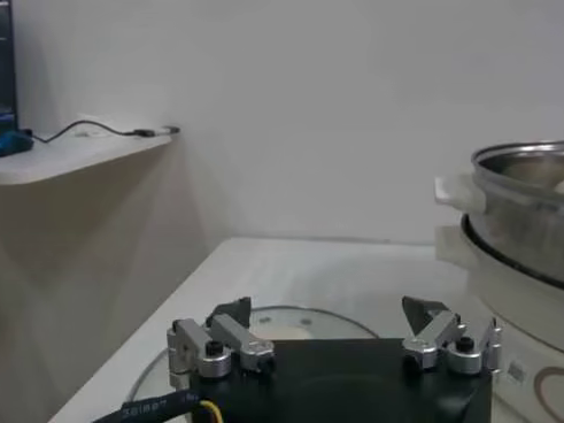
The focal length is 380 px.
Say the depth of the spot at 193,86.
about 28.8 in

Which one is more distant from the lens: the spot at 128,171 or the spot at 91,353?
the spot at 91,353

What distance is the spot at 84,144 from the camera at?
about 26.1 in

Distance of the spot at 18,163 from the lens?
about 20.1 in

